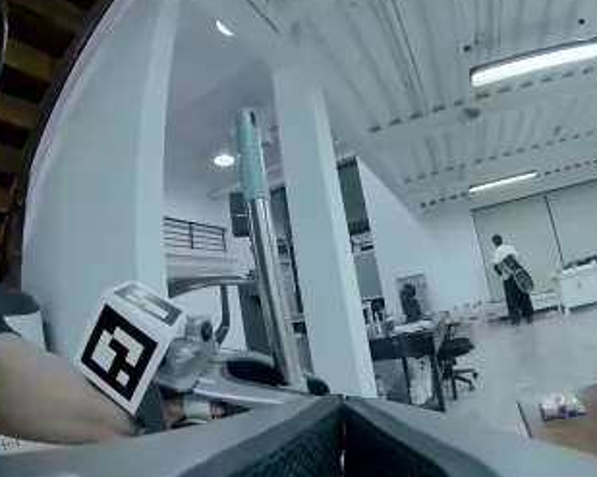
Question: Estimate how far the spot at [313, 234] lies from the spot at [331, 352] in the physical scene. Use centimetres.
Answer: The real-world distance between the spot at [331, 352] and the spot at [313, 234] is approximately 59.1 centimetres.

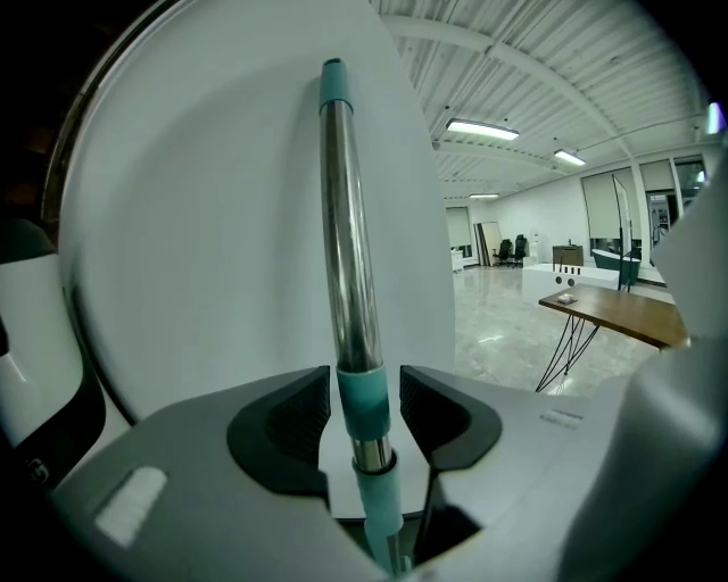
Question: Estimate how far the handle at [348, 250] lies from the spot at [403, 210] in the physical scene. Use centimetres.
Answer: The real-world distance between the spot at [403, 210] and the handle at [348, 250] is approximately 5.8 centimetres.

